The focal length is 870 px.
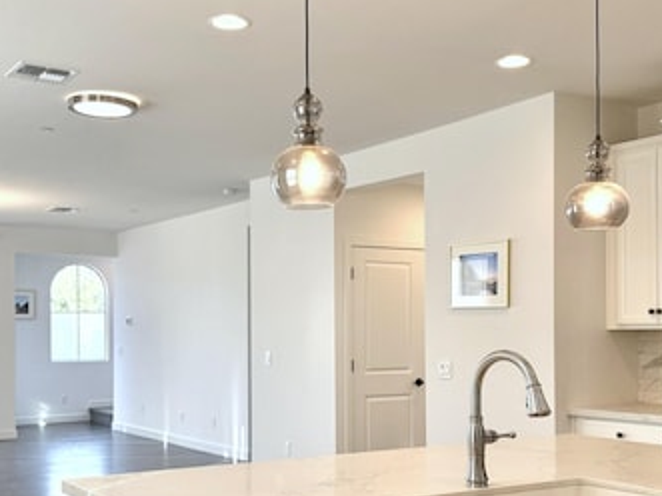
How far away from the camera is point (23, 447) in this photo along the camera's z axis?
32.5 ft

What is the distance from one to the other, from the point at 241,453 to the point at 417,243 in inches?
128

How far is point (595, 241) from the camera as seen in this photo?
16.7 feet

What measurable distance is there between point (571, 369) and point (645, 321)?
1.56 ft

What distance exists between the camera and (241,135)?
235 inches

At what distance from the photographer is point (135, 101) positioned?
16.7ft

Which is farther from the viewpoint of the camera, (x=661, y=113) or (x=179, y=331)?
(x=179, y=331)

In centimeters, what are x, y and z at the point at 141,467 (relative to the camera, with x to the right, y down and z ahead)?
(-186, 214, 828)

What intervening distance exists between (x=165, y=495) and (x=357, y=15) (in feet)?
7.60

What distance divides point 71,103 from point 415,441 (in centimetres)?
379

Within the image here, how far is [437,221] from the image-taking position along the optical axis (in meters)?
5.69

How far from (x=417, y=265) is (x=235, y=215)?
2.68 metres

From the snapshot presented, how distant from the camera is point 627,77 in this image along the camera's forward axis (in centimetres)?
473

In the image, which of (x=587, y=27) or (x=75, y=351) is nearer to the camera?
(x=587, y=27)

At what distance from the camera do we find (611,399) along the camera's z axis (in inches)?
199

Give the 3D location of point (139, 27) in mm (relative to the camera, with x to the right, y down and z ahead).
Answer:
(-844, -961, 3891)

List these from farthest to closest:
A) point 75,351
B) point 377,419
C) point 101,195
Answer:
point 75,351
point 101,195
point 377,419

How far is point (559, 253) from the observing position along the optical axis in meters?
4.90

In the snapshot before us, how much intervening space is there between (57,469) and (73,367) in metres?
4.80

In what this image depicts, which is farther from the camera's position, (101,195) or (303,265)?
(101,195)

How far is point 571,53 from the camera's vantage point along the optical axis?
14.1ft

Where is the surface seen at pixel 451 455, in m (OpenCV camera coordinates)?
(0.42, 0.72, 2.99)

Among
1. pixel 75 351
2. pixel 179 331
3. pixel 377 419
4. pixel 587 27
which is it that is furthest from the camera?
pixel 75 351
